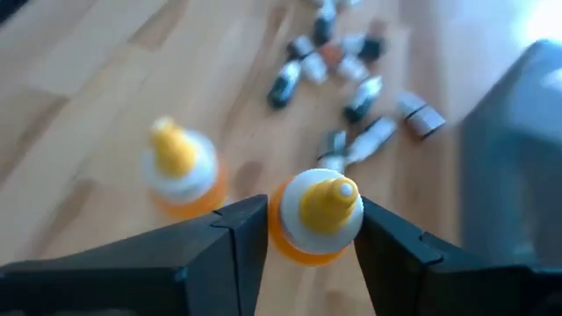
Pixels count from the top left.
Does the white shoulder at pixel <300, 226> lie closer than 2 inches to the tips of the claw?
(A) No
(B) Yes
(B) Yes

